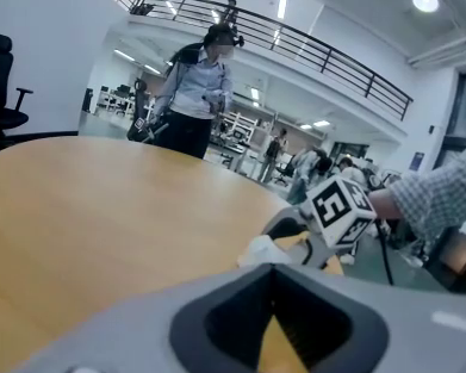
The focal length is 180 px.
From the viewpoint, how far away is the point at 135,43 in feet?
12.93

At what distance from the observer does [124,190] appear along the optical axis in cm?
41.1

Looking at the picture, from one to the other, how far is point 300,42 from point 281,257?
14.099 ft

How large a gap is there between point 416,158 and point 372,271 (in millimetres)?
2785

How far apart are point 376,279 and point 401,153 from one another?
3200 millimetres

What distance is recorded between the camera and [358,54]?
2790mm

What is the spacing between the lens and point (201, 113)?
121.3cm

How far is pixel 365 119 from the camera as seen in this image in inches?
118.11

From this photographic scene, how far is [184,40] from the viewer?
3027 mm

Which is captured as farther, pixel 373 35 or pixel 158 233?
pixel 373 35

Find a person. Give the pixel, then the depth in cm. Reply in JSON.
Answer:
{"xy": [193, 100], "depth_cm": 118.3}

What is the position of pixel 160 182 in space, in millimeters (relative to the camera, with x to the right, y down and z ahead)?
(-214, -13, 522)

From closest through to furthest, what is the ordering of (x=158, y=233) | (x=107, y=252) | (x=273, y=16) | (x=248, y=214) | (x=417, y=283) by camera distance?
1. (x=107, y=252)
2. (x=158, y=233)
3. (x=248, y=214)
4. (x=417, y=283)
5. (x=273, y=16)

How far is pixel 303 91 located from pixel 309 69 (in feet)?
1.59

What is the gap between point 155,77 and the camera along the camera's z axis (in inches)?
209.33

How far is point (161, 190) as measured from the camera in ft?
1.57

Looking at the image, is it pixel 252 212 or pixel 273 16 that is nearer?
pixel 252 212

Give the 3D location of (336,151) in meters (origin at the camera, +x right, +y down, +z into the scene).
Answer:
(3.578, -1.243, 5.498)
